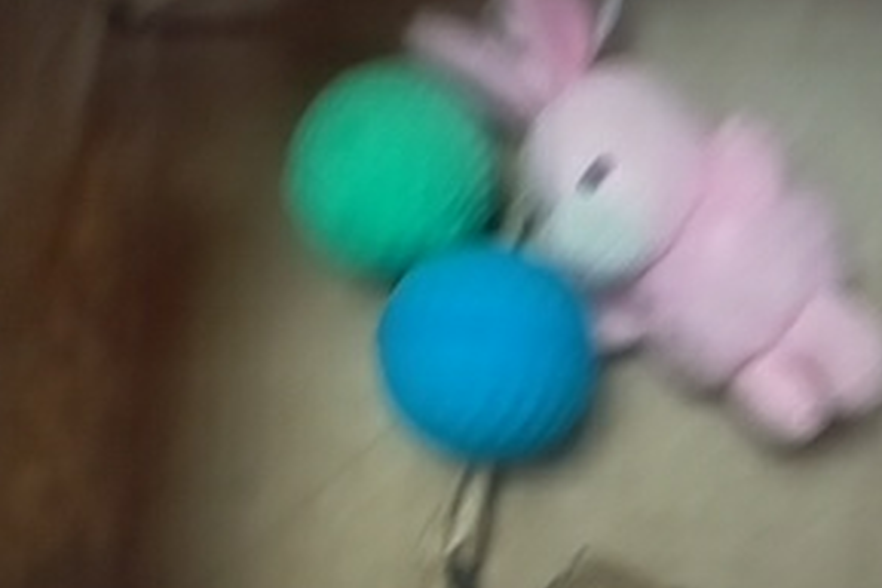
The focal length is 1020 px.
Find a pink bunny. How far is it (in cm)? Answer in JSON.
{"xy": [678, 218], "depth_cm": 17.3}
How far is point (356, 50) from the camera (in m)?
0.213
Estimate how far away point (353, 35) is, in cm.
21.2
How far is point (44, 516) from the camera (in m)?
0.221
